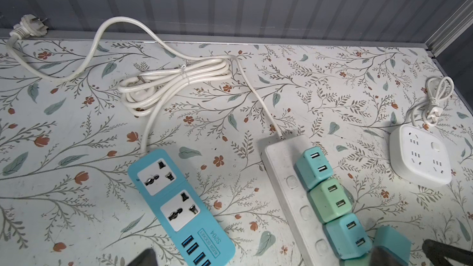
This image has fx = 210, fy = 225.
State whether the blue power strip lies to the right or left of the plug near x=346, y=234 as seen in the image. left
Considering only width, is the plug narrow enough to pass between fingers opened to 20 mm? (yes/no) no
